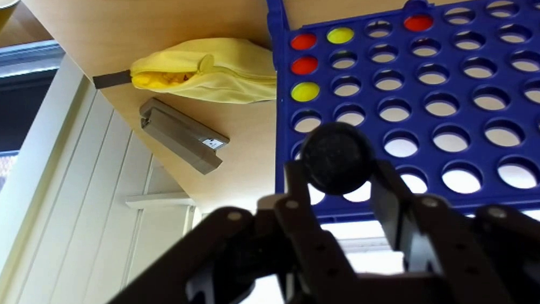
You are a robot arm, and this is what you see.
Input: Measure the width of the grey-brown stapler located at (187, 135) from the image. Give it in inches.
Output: Around 2.2 in across.
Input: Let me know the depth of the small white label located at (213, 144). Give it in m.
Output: About 0.611 m.
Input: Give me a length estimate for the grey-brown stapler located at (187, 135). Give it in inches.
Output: It comes to about 5.3 in.
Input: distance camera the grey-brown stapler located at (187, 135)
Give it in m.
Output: The camera is 0.574 m from the grey-brown stapler located at (187, 135).
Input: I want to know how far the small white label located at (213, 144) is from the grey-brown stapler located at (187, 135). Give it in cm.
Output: Looks like 5.2 cm.
